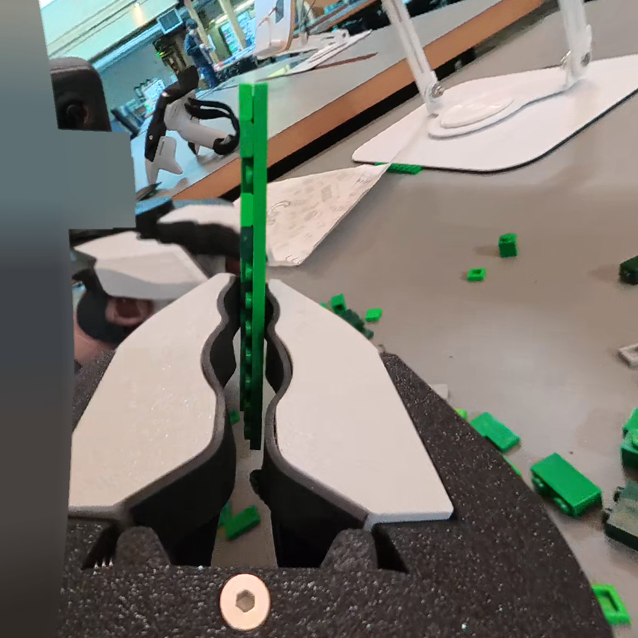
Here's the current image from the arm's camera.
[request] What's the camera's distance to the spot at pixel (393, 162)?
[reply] 0.416 metres from the camera.
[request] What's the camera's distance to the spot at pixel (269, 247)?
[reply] 0.368 metres from the camera.
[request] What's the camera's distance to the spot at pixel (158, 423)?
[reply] 0.073 metres from the camera.
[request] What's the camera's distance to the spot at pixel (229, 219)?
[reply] 0.174 metres from the camera.
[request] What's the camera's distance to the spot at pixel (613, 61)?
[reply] 0.388 metres from the camera.
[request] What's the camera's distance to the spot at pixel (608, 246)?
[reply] 0.232 metres from the camera.
